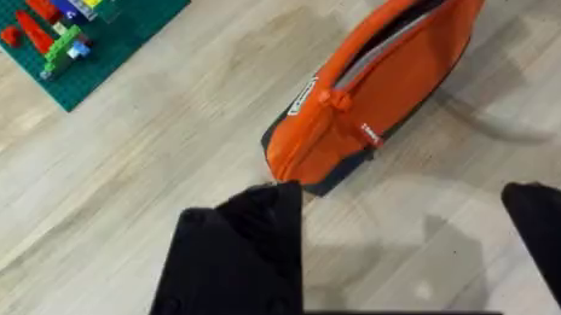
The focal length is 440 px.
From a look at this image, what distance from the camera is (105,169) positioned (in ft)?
1.330

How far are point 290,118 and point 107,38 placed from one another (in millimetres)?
224

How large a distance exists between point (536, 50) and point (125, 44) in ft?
1.289

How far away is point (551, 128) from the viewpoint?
382 millimetres

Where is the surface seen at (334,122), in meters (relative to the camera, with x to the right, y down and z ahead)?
(0.038, -0.025, 0.310)

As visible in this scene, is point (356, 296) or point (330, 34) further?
point (330, 34)

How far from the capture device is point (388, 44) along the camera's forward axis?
30.9cm

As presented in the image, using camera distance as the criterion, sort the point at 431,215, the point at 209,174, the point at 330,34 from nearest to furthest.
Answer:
the point at 431,215
the point at 209,174
the point at 330,34

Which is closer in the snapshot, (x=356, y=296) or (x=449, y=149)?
(x=356, y=296)

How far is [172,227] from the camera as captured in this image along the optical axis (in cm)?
38.6

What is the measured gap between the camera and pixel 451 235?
0.364 m

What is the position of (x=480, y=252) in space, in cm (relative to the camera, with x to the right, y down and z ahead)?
(16.7, 8.0, 35.9)

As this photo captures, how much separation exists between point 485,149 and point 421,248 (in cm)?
10.7

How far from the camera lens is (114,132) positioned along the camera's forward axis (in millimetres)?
415

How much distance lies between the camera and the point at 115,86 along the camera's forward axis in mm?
427

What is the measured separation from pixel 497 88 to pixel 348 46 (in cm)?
17.7

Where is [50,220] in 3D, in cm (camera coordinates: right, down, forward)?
(-20.1, 5.5, 39.6)

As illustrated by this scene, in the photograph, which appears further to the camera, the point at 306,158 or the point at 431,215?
the point at 431,215

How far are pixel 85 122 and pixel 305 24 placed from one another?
22.8 cm

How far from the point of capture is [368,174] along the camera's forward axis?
384 mm

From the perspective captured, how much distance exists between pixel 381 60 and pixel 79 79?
11.37 inches

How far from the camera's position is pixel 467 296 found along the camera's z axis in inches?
13.80

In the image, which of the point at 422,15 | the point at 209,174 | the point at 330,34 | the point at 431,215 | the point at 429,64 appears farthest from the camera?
the point at 330,34
